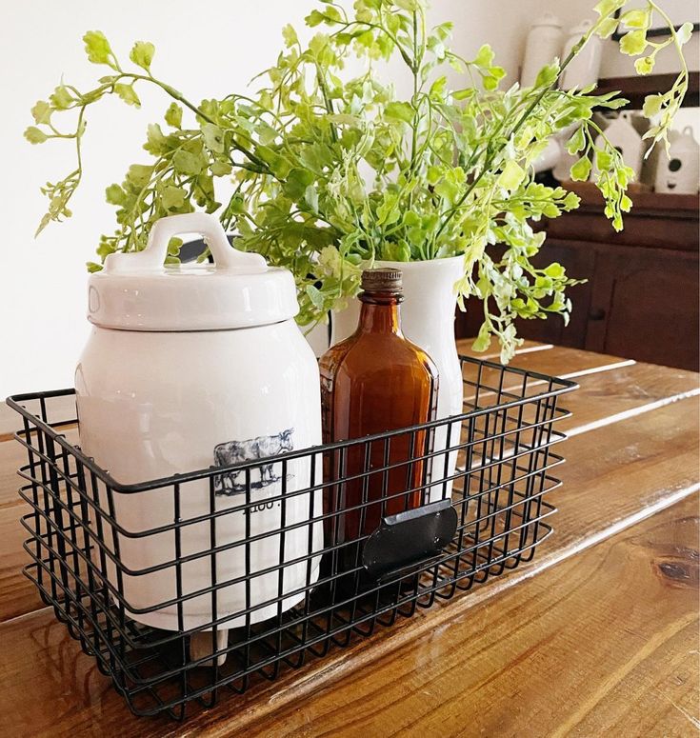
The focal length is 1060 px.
The photo places the amber glass bottle at a depth of 604 millimeters.
The photo places the white ceramic vase at a depth of 651 millimeters.
The photo places the black wire basket at a depth of 564 millimeters.
The photo places the ceramic jar lid at a depth of 517 millimeters.
The photo places the point at (x=15, y=599) at a depth of 624 millimeters.
The photo places the lid knob handle at a depth of 547 millimeters.
